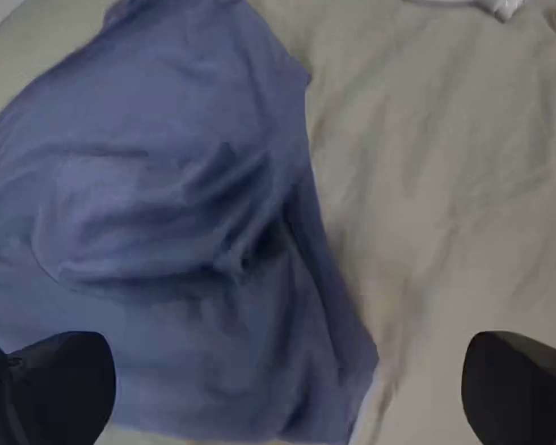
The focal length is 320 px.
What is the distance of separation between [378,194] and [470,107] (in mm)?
95

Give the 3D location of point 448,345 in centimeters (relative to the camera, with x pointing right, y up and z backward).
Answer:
(8.9, -6.7, -14.8)

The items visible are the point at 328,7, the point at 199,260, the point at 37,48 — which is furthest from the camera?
the point at 37,48

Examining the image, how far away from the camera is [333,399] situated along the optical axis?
15.4 centimetres

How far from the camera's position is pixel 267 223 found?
193 mm

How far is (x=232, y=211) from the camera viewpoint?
202mm

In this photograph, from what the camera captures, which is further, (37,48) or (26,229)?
(37,48)

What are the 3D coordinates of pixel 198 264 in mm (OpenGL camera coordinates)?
(-49, -27, -198)

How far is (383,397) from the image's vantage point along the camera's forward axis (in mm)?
149

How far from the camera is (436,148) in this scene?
18.5 cm

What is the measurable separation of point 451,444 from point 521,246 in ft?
0.38

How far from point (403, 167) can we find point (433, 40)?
0.13m

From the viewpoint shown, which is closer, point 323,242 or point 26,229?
point 323,242

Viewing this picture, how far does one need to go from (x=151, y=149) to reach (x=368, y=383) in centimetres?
21.8

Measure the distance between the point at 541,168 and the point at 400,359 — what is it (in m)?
0.15

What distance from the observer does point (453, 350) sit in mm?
146

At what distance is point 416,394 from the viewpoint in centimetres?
14.5

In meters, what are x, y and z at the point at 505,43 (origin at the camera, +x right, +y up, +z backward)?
(0.191, 0.144, -0.195)

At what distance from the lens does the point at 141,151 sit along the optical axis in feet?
0.78

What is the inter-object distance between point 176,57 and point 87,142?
11.4 centimetres

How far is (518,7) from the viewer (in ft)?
0.64

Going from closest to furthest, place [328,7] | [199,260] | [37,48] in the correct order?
[199,260]
[328,7]
[37,48]

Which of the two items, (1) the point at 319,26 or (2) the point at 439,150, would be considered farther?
(1) the point at 319,26
